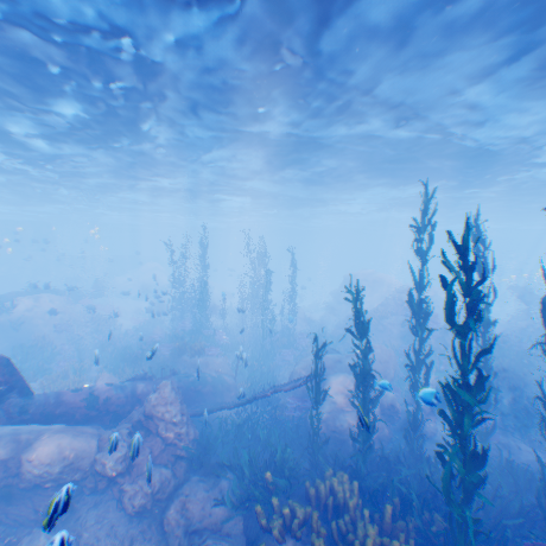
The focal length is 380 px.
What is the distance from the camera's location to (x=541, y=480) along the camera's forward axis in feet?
28.1

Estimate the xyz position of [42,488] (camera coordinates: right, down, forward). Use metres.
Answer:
(-7.01, 6.51, 11.28)

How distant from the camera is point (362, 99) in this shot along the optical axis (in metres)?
15.0

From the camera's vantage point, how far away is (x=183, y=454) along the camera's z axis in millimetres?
12032

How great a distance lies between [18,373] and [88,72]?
33.1 feet

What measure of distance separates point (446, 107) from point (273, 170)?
519 inches

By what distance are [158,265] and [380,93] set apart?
41363mm

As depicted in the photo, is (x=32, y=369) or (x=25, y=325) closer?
(x=32, y=369)

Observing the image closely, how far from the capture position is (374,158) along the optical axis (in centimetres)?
2367

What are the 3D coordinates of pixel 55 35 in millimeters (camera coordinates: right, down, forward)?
(-6253, -6825, 10586)

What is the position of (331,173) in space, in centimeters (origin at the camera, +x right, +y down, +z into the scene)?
(424, -729, 2793)

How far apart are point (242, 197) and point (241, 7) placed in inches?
1161

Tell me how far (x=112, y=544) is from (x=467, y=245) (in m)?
12.0

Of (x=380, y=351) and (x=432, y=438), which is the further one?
(x=380, y=351)

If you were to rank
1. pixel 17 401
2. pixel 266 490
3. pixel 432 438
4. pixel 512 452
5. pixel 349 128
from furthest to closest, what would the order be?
pixel 349 128 → pixel 432 438 → pixel 512 452 → pixel 17 401 → pixel 266 490

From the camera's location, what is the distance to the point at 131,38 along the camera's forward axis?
35.4 feet

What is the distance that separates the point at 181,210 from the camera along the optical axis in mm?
49899

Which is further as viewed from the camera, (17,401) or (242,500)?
(17,401)

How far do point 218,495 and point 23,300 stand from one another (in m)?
23.3

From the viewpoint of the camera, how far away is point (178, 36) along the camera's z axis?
421 inches

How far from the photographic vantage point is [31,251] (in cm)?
4888

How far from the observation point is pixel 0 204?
150 feet

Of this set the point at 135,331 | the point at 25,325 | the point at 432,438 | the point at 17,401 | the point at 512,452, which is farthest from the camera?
the point at 135,331
